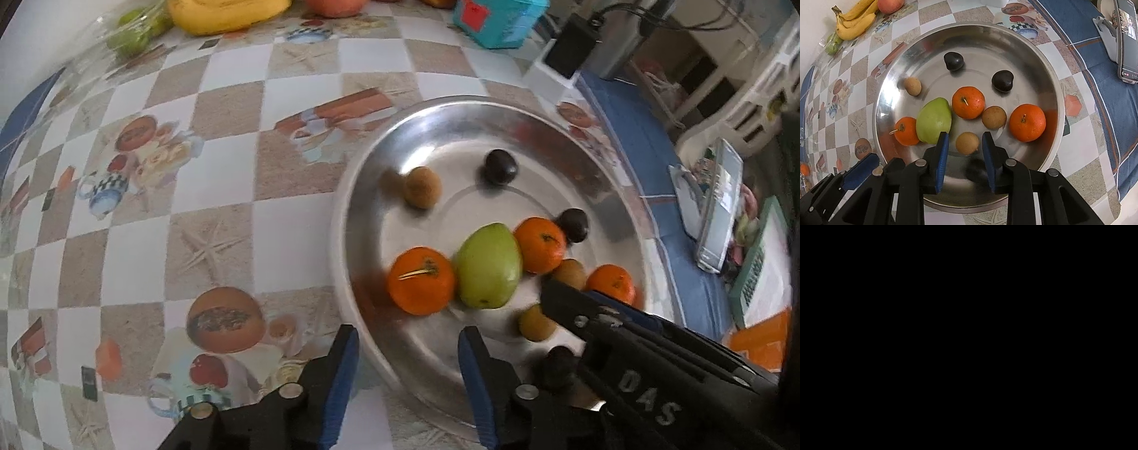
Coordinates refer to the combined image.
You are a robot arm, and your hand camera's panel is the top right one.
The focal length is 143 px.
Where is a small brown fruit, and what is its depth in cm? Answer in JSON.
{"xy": [967, 142], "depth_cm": 12.7}
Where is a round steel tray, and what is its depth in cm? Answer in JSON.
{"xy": [1046, 70], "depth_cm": 13.9}
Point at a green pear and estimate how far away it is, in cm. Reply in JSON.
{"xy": [934, 121], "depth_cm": 14.6}
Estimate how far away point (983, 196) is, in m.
0.125
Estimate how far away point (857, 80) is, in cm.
24.3
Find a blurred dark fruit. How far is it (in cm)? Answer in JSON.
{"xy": [976, 169], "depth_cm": 15.3}
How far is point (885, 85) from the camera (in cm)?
18.3
